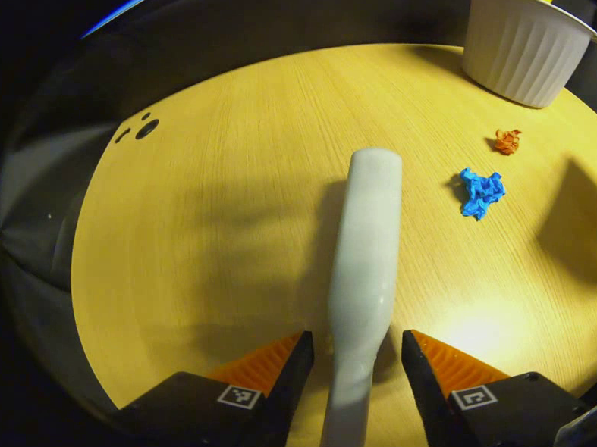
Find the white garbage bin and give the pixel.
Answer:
(524, 48)

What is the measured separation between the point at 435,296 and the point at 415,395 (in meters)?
0.084

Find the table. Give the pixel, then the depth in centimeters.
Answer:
(217, 199), 22.1 centimeters

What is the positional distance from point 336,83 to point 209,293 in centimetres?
30.8

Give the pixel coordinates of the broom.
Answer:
[362, 275]

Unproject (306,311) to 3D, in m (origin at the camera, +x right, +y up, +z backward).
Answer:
(0.004, -0.071, -0.162)

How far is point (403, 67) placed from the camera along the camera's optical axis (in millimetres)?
269

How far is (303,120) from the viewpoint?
24.4 centimetres

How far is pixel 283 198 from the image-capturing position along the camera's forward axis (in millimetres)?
205

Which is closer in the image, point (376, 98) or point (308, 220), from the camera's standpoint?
point (308, 220)

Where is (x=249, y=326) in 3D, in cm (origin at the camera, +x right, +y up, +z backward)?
(-4.1, -8.7, -16.6)

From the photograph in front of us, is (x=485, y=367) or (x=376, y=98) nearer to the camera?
(x=485, y=367)

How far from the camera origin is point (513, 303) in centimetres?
12.3

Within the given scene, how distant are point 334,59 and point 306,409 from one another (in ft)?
1.616

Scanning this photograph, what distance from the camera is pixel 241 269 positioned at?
187mm

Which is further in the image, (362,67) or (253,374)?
(362,67)

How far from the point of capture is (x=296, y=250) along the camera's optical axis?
183 millimetres

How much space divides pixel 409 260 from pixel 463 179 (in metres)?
0.101

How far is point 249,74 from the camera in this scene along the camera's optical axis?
0.331 meters

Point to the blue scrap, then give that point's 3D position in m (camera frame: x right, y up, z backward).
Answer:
[481, 193], at (0.145, 0.029, -0.153)

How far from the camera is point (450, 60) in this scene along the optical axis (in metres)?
0.271

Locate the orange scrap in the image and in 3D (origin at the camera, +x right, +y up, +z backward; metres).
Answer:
[507, 141], at (0.212, 0.104, -0.170)
